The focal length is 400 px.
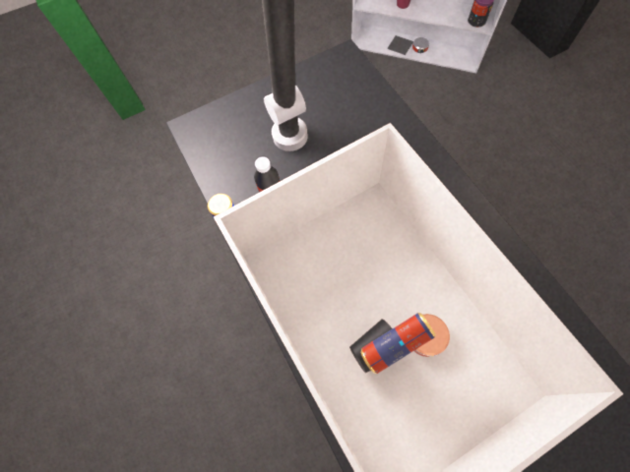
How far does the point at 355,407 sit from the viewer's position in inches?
31.72

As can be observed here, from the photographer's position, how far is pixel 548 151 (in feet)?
6.100

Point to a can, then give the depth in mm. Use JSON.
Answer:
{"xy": [398, 343], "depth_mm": 714}

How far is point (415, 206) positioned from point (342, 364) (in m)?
0.378

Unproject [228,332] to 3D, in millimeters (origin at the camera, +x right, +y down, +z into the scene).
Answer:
(-346, 389, 1600)

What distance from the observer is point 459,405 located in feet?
2.618

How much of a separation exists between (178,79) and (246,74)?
14.53 inches

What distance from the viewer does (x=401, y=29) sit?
7.139 feet

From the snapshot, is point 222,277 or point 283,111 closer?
point 283,111

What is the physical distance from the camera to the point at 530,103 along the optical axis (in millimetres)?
1974

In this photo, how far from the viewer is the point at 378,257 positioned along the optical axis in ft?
3.052

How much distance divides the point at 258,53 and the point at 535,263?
1.861m

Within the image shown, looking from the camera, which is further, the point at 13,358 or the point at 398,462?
the point at 13,358

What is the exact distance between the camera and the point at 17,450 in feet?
4.814

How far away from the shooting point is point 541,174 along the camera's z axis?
181.4 cm

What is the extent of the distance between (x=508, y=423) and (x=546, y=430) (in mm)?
168

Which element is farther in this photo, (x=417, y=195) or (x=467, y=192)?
(x=467, y=192)

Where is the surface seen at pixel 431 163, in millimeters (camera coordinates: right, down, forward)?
(300, -186, 1027)
